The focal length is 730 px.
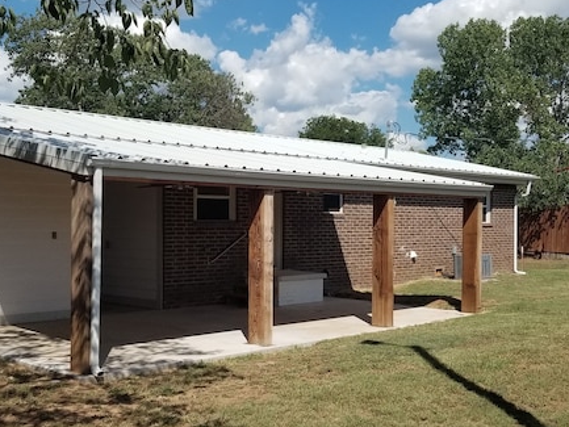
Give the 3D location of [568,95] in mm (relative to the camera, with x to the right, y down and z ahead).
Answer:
(18924, -7864, 49659)

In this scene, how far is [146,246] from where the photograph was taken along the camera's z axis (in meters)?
13.1

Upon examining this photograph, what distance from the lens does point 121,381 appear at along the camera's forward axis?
24.2ft

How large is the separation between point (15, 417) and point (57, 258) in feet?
17.8

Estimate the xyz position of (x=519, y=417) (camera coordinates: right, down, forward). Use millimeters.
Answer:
(1963, 1700, 6073)

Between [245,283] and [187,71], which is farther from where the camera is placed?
[245,283]

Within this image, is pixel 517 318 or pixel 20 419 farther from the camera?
pixel 517 318

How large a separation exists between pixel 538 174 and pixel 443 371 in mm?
22827

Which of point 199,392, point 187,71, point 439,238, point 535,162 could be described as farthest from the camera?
point 535,162

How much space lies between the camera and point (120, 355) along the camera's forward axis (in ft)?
28.0

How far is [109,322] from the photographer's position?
36.7ft

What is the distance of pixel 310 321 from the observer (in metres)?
11.7

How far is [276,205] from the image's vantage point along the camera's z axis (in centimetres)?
1500

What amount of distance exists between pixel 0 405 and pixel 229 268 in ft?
25.2

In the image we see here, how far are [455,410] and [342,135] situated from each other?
66.7 m

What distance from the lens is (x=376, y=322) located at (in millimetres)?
11291

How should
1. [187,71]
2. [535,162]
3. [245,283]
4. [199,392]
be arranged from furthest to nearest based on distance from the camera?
1. [535,162]
2. [245,283]
3. [199,392]
4. [187,71]

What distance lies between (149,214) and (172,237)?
23.1 inches

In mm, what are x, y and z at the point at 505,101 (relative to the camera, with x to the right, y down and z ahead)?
(13424, -6776, 45185)

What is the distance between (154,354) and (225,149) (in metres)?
4.93

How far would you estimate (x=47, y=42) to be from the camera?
39.0m

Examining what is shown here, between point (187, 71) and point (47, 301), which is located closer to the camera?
point (187, 71)

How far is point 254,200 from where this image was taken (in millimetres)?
9270
